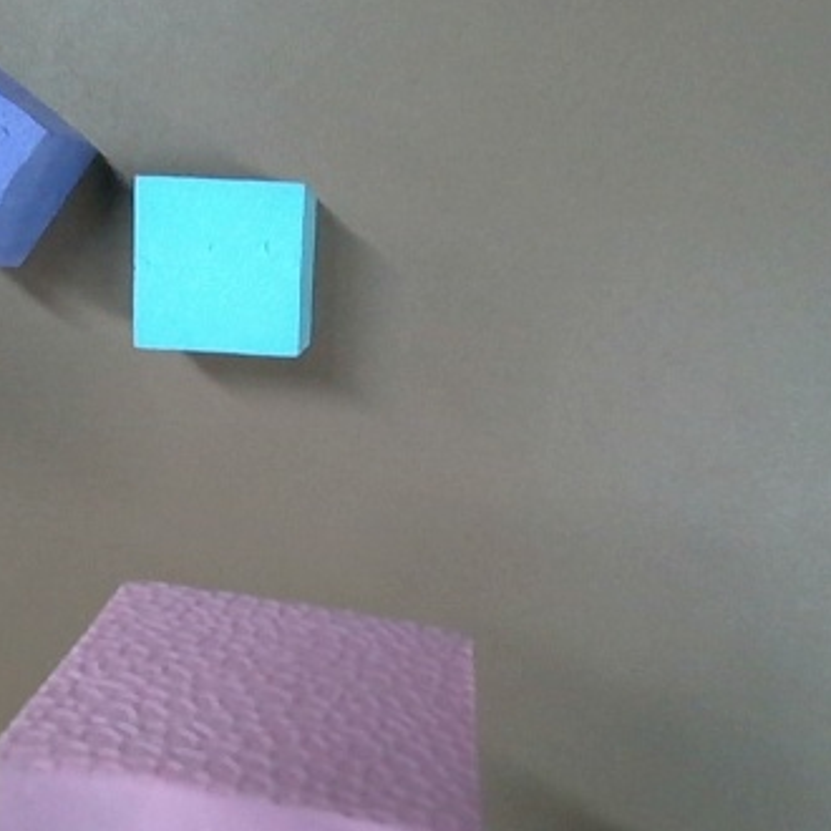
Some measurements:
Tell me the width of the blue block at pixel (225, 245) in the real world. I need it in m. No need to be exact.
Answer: Maybe 0.06 meters.
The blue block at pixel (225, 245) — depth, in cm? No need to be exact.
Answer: That's 34 centimeters.
